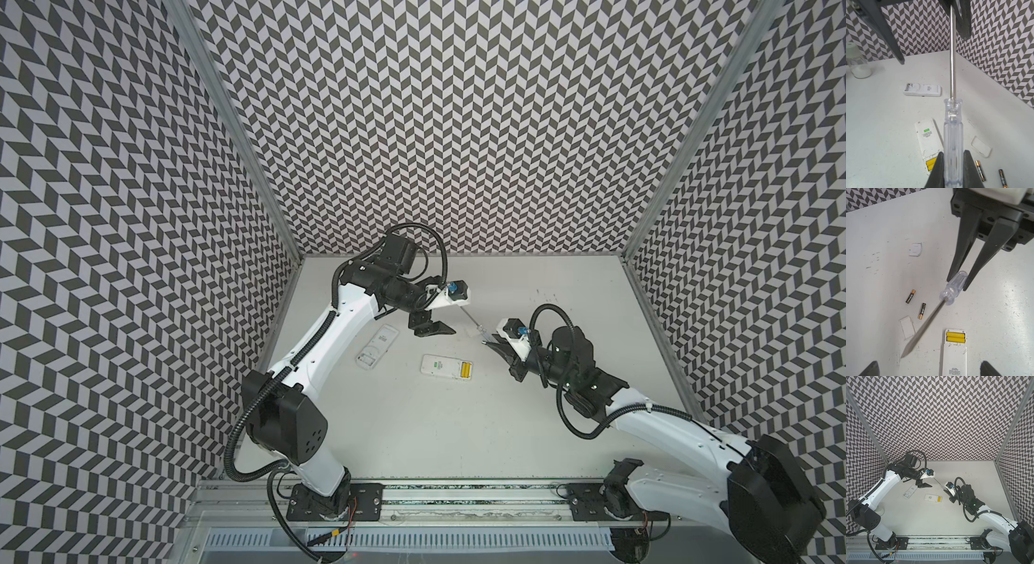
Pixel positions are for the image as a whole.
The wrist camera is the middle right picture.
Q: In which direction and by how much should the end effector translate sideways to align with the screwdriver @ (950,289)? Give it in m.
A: right by 0.030
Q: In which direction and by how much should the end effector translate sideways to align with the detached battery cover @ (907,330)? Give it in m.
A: left by 0.047
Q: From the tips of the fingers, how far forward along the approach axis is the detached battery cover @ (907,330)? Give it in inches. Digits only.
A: 8.6
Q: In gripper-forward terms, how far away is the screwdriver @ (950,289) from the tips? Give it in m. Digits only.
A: 0.072
